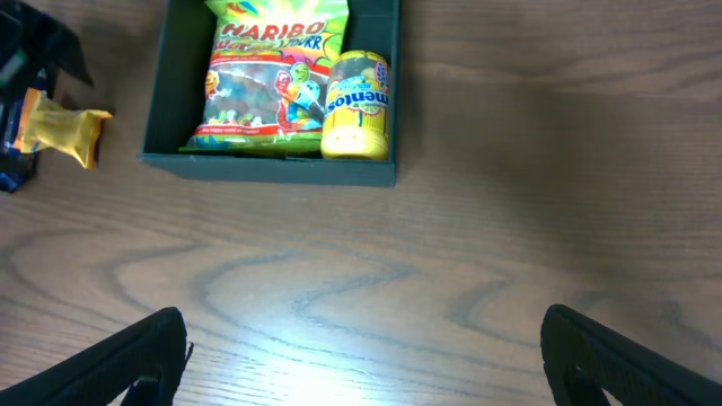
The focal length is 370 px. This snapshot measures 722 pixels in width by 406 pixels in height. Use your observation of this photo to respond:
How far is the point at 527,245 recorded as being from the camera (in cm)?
32.0

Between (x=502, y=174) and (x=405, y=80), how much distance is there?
129 millimetres

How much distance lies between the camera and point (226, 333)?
0.330 metres

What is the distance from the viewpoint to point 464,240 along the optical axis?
325mm

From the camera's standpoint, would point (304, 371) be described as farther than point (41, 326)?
No

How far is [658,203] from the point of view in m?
0.316

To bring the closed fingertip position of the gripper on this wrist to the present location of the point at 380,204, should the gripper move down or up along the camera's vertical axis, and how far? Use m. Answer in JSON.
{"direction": "up", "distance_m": 0.032}

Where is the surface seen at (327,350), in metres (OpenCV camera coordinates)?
(-0.026, 0.130, 0.319)

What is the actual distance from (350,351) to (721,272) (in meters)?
0.318

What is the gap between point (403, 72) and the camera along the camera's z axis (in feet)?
1.181

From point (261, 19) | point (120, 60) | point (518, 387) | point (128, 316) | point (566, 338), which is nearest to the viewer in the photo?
point (566, 338)

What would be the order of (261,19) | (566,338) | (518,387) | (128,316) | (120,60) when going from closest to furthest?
(566,338)
(518,387)
(128,316)
(261,19)
(120,60)

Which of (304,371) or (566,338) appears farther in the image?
(304,371)

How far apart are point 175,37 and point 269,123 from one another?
108 millimetres

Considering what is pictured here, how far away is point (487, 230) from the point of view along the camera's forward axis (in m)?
0.325

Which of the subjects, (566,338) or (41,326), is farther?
(41,326)

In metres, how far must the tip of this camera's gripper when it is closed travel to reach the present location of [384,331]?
0.238

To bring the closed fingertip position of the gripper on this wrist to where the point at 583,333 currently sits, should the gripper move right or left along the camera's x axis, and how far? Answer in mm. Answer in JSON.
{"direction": "right", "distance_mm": 48}

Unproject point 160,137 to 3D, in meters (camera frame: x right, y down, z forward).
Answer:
(-0.163, -0.053, 0.302)

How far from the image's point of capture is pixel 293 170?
0.987 feet

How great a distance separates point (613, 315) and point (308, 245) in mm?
267

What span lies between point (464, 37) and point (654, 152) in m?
0.202

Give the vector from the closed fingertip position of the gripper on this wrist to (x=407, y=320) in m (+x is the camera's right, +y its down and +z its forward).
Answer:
(0.044, 0.069, 0.223)

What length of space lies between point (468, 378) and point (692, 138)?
29.0cm

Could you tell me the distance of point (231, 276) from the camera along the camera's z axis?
1.110 ft

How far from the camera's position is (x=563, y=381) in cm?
8.2

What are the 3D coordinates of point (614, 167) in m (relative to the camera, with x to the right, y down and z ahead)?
(0.230, -0.030, 0.325)
